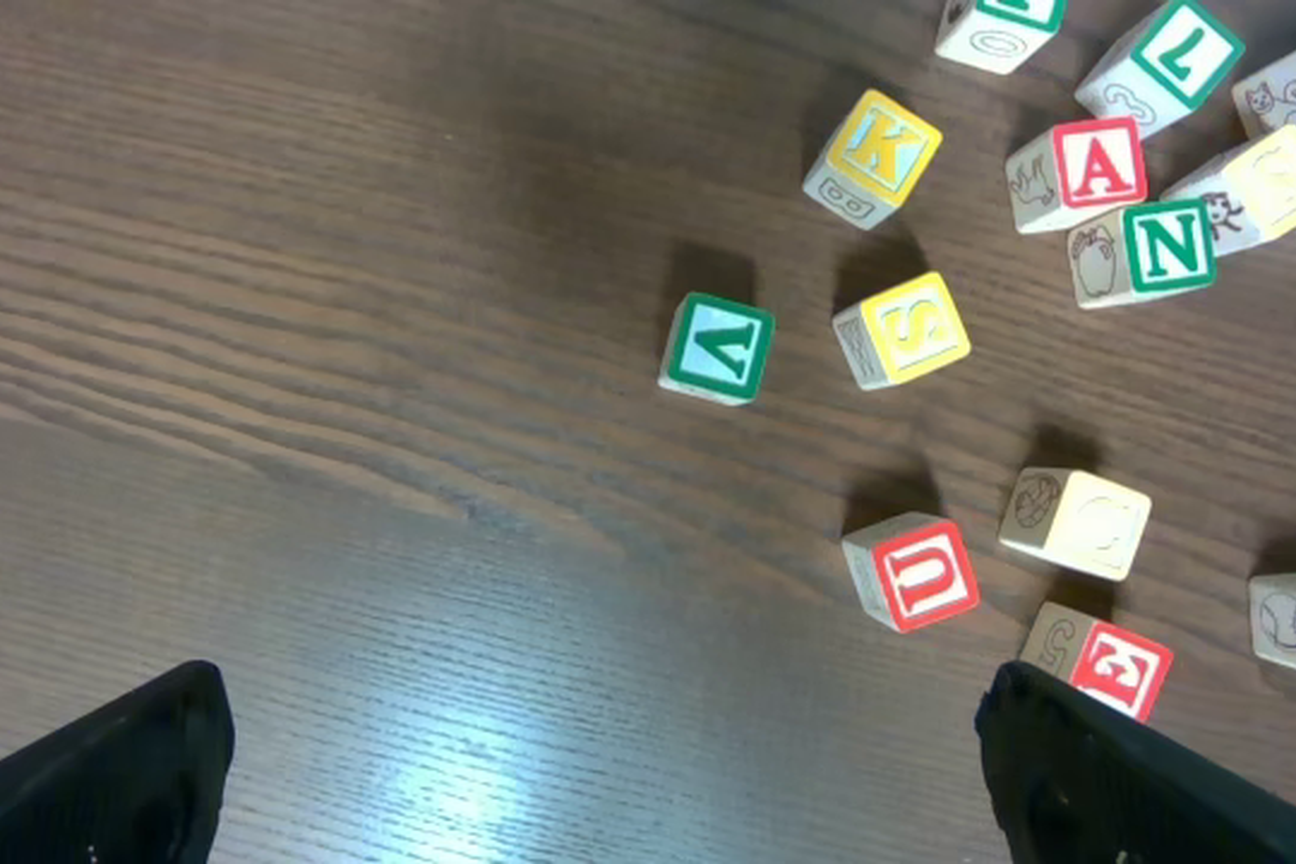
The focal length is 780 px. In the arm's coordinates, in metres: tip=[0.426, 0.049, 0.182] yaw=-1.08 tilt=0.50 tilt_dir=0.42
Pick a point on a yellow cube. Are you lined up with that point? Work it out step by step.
Yellow cube: pixel (1282, 188)
Where the gripper would land: (576, 549)
Error right in the image ≈ 0.237 m
Error up in the image ≈ 0.125 m
Image right, in the arm's axes = (cos(yaw), sin(yaw)) = (cos(-1.08), sin(-1.08)) = (0.471, -0.882)
Image up, in the arm's axes = (-sin(yaw), cos(yaw)) = (0.882, 0.471)
Move = error right × image right + error up × image up = 0.237 × (0.471, -0.882) + 0.125 × (0.882, 0.471) = (0.222, -0.150) m
Goal = tip + move = (0.426, 0.049) + (0.222, -0.150) = (0.648, -0.101) m
Length of the move = √(0.222² + (-0.150)²) = 0.268 m
Lined up (within 0.02 m)? 0.268 ≥ 0.02, so no
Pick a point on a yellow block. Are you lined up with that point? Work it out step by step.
Yellow block: pixel (884, 147)
Where the gripper would land: (576, 549)
Error right in the image ≈ 0.101 m
Error up in the image ≈ 0.136 m
Image right, in the arm's axes = (cos(yaw), sin(yaw)) = (cos(-1.08), sin(-1.08)) = (0.471, -0.882)
Image up, in the arm's axes = (-sin(yaw), cos(yaw)) = (0.882, 0.471)
Move = error right × image right + error up × image up = 0.101 × (0.471, -0.882) + 0.136 × (0.882, 0.471) = (0.168, -0.025) m
Goal = tip + move = (0.426, 0.049) + (0.168, -0.025) = (0.594, 0.024) m
Length of the move = √(0.168² + (-0.025)²) = 0.170 m
Lined up (within 0.02 m)? 0.170 ≥ 0.02, so no
